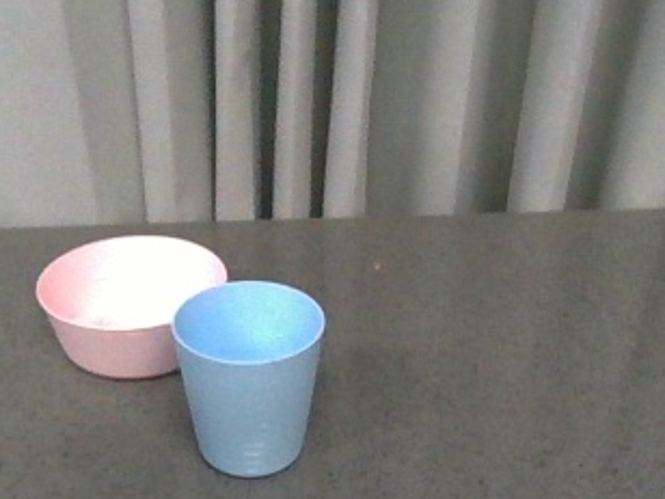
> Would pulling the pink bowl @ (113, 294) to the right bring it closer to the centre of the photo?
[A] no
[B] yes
B
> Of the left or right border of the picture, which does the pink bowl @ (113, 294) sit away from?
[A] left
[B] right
B
